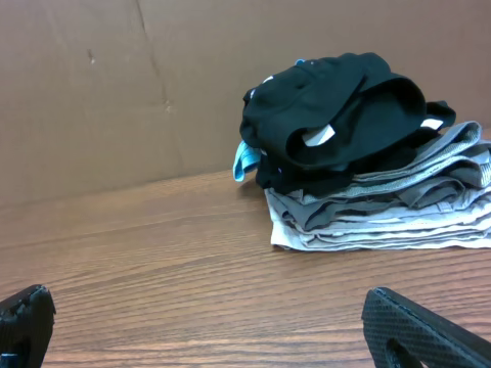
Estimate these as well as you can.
fingertip distance (the black fabric located at column 344, row 91): 0.327m
